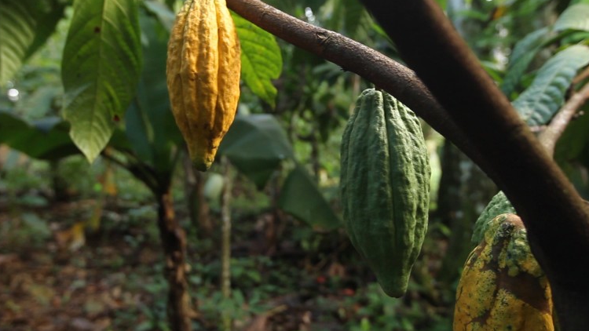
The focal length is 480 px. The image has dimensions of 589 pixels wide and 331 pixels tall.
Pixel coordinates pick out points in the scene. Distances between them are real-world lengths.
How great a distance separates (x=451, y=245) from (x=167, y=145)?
1.87m

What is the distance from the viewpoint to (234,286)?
10.4 ft

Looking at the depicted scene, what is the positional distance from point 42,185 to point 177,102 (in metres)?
6.18

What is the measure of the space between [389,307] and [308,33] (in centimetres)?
230

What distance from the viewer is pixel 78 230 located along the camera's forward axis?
12.5ft

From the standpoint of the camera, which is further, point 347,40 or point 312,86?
point 312,86

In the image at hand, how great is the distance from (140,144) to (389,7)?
1.71m

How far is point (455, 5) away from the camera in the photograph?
3.46 m

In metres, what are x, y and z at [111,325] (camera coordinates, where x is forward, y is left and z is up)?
(2.63, 1.01, -0.89)

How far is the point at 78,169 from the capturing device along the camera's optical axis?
16.6ft

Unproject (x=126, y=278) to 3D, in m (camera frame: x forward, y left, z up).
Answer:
(3.37, 1.19, -0.80)

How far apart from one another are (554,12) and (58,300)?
10.5 ft

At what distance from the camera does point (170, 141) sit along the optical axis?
1914mm

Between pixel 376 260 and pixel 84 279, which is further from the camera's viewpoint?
pixel 84 279

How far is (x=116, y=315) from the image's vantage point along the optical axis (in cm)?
275

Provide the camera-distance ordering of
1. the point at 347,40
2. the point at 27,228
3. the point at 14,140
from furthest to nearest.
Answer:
the point at 27,228
the point at 14,140
the point at 347,40

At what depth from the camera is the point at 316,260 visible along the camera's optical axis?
11.7 feet

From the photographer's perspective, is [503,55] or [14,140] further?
[503,55]

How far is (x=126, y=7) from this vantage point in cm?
65

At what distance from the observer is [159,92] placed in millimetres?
1856

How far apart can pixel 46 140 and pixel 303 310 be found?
1.66m

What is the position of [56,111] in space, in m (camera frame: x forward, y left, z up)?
(3.45, 1.72, 0.39)

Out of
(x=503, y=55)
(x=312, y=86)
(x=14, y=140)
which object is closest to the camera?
(x=14, y=140)
